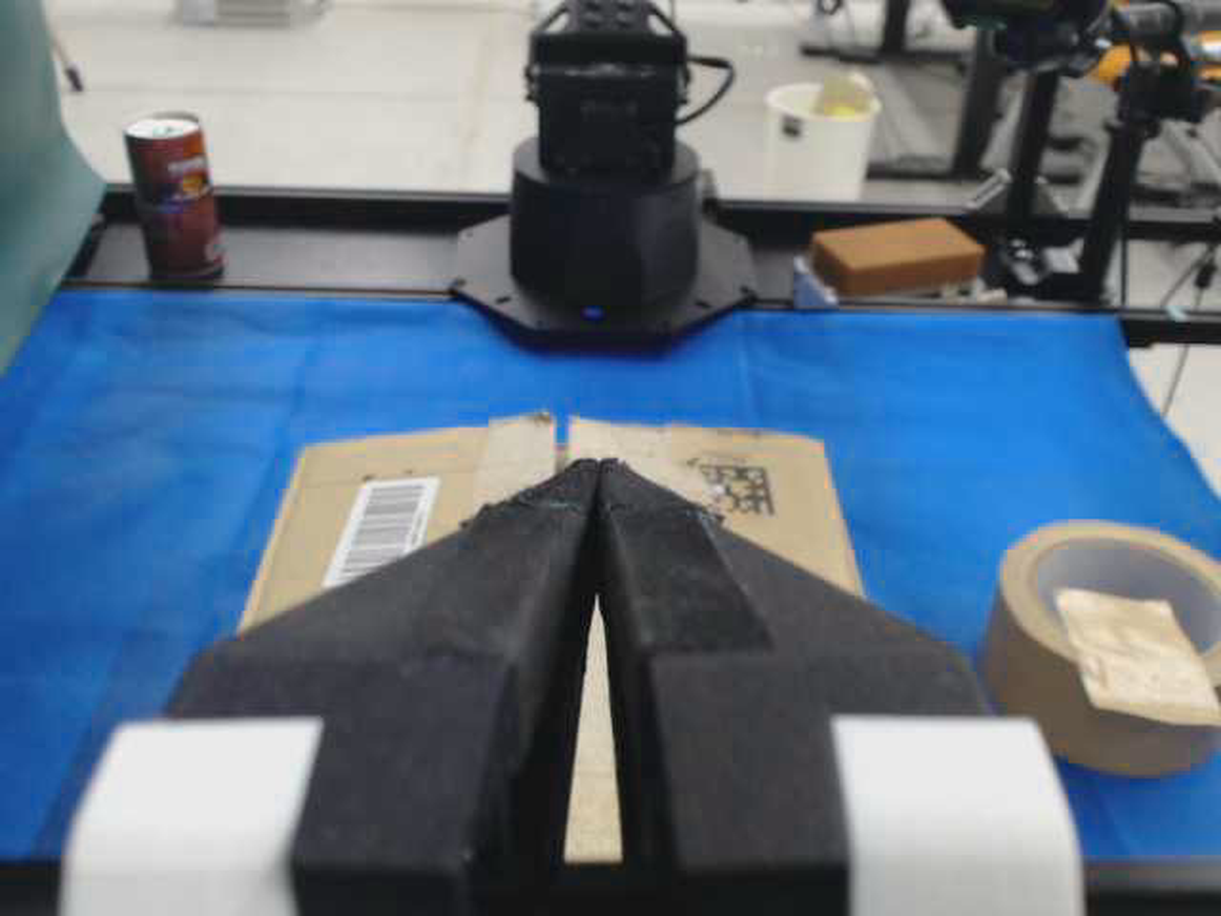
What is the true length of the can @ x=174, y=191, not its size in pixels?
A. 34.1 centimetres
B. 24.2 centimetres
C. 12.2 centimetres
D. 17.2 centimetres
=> C
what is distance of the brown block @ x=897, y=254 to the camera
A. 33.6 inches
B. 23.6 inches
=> A
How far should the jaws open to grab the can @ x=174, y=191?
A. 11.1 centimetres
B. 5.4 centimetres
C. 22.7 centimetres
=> B
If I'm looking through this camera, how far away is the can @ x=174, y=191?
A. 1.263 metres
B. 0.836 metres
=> B
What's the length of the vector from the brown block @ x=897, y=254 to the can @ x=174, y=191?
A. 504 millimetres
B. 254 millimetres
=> A
